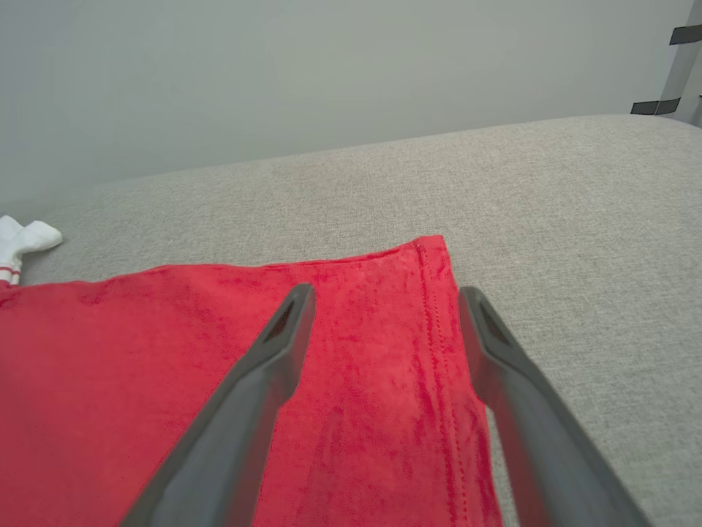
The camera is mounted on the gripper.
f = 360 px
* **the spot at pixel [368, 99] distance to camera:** 506 millimeters.
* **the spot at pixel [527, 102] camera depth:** 486 millimeters.
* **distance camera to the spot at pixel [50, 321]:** 215 millimeters.
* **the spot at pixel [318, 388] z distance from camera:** 155 millimeters.
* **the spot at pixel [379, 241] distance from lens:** 223 millimeters.
